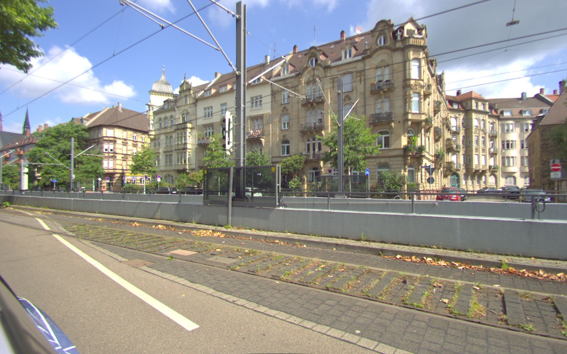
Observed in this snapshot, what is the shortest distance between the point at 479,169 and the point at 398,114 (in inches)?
1575

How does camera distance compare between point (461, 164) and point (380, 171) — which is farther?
point (461, 164)

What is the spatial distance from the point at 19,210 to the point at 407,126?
33.6 metres

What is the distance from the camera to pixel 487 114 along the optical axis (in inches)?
2422

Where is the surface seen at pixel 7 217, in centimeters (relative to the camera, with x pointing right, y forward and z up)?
(-1390, 1505, -207)

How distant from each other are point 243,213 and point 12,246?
596 cm

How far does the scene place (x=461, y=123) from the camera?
60.1m

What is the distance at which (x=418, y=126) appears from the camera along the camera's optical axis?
32058mm

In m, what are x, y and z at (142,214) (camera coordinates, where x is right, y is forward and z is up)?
(-5.56, 11.96, -1.51)

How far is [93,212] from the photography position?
14424 millimetres

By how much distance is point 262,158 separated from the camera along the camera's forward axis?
3580cm

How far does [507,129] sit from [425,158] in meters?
45.5

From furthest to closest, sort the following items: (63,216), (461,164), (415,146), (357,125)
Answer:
(461,164) > (415,146) > (357,125) > (63,216)

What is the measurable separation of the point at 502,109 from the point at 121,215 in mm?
79343

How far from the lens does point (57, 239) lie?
8.34 meters

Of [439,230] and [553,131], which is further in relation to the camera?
[553,131]

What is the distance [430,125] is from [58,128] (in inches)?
3021

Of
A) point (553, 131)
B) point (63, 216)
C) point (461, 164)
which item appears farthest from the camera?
point (461, 164)

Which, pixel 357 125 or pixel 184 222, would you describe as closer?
pixel 184 222

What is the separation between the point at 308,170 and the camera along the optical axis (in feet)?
126

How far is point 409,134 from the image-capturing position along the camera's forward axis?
32.2 metres

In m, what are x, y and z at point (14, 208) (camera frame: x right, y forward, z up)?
(-17.87, 19.90, -2.13)

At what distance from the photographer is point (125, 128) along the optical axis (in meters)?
73.1
